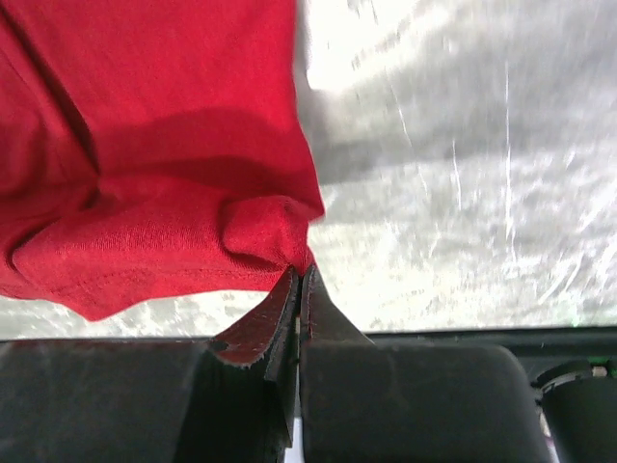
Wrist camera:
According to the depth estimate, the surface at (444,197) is 7.4 inches from the camera.
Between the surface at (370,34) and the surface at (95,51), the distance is 4.6 inches.
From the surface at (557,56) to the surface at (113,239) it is 7.3 inches.
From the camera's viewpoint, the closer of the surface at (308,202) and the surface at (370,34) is the surface at (370,34).
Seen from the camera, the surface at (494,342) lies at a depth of 10.0 inches.
